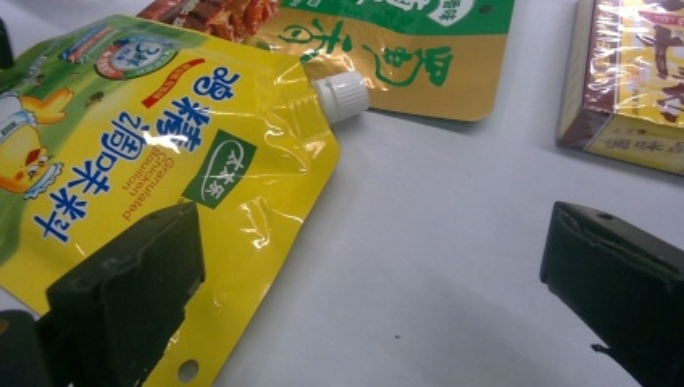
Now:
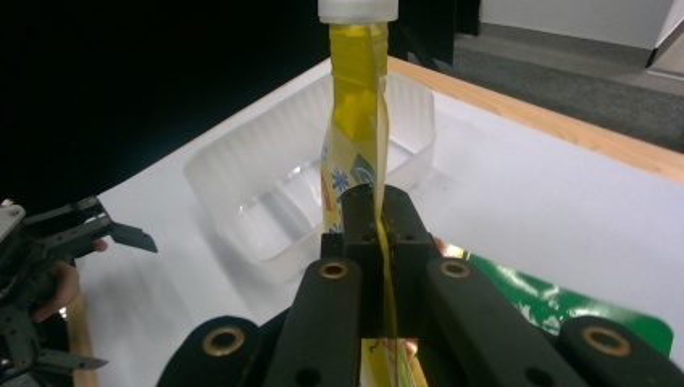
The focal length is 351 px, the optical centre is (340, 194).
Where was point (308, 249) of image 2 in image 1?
out of view
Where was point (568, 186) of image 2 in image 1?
out of view
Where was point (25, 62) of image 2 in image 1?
out of view
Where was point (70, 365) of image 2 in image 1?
out of view
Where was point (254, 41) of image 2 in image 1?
out of view
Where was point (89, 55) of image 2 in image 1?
out of view
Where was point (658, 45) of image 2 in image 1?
out of view
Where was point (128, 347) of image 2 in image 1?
out of view
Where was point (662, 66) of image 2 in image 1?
out of view
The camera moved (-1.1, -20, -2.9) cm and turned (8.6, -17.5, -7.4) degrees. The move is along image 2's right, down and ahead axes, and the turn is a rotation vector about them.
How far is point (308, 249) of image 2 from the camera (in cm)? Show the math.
In image 1: out of view, so can't triangulate
Estimated depth ≈ 31.8 cm
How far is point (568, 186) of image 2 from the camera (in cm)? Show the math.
In image 1: out of view, so can't triangulate
Estimated depth ≈ 33.3 cm
